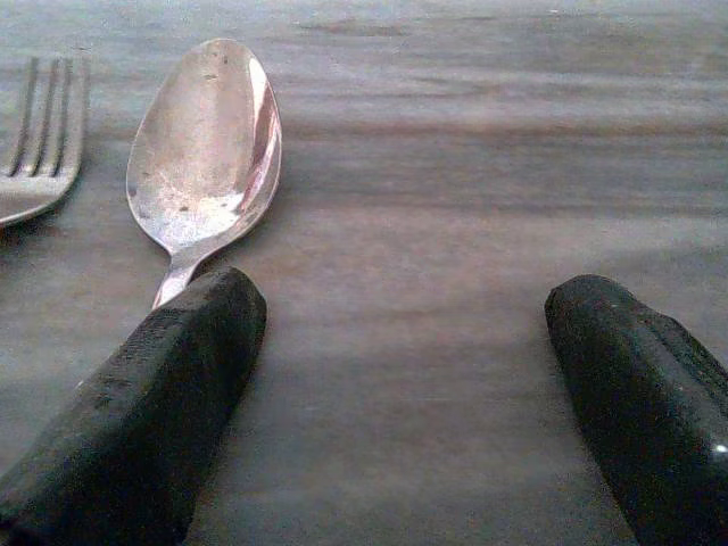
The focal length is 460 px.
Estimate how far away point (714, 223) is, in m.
0.115
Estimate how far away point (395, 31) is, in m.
0.176
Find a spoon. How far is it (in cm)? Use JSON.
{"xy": [204, 147], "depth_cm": 11.8}
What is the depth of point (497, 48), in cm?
17.0
